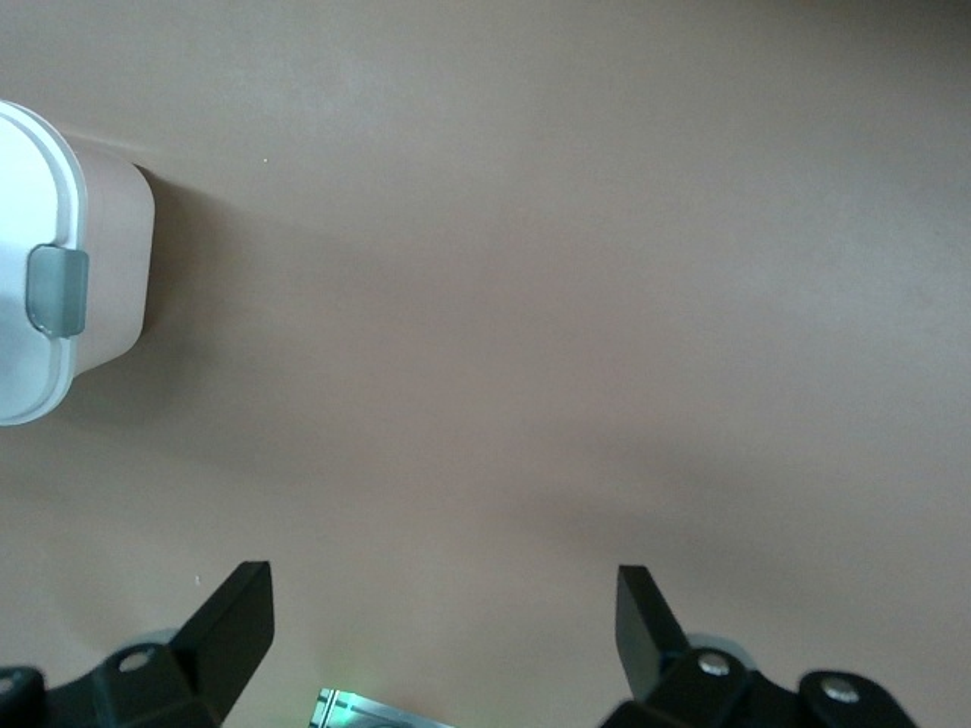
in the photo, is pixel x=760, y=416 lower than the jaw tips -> no
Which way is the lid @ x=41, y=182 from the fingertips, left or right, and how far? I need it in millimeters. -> 299 mm to the left
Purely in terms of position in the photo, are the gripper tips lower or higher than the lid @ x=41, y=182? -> lower
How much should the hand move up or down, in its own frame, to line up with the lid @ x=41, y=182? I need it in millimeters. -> 159 mm up
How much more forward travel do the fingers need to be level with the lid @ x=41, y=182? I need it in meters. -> about 0.265 m
